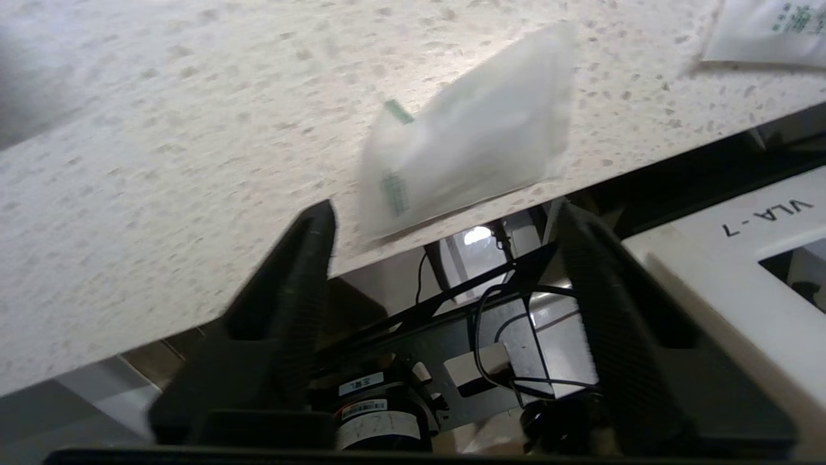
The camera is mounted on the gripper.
- the plainer packet breadth: 5.2 cm
- approx. length of the plainer packet: 9.5 cm
